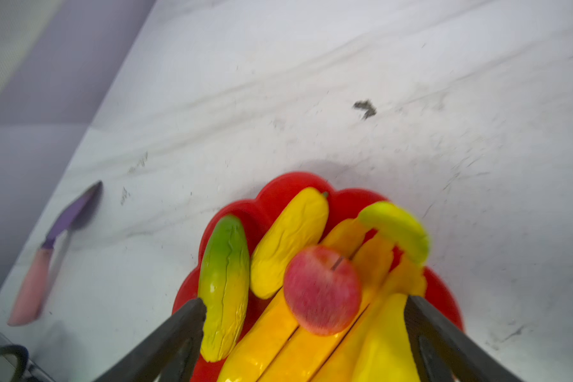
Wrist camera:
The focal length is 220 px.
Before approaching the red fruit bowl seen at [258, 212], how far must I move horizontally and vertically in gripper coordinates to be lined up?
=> To line the gripper up with the red fruit bowl seen at [258, 212] in its own frame, it should move 0.047 m to the left and 0.045 m down.
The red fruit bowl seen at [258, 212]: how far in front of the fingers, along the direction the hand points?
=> Still 0.141 m.
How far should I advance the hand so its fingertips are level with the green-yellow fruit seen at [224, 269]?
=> The green-yellow fruit seen at [224, 269] is 0.083 m ahead.
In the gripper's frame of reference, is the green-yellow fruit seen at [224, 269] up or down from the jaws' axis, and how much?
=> In gripper coordinates, the vertical correction needed to align with the green-yellow fruit seen at [224, 269] is 0.065 m down.
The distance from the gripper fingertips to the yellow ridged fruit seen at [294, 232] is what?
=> Approximately 0.111 m.
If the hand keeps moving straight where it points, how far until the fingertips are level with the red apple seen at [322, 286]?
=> 0.049 m or so.
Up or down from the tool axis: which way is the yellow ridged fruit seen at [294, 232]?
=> In the gripper's own frame, pointing straight at the yellow ridged fruit seen at [294, 232] requires the gripper to move down.
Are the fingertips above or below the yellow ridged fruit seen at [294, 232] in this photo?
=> In the photo, the fingertips are below the yellow ridged fruit seen at [294, 232].
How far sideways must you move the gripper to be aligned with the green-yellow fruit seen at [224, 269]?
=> 0.070 m to the left, more or less.
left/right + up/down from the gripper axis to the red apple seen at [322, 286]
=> Aligning the claw with the red apple seen at [322, 286] in the tool frame takes 0.016 m to the right and 0.047 m down.
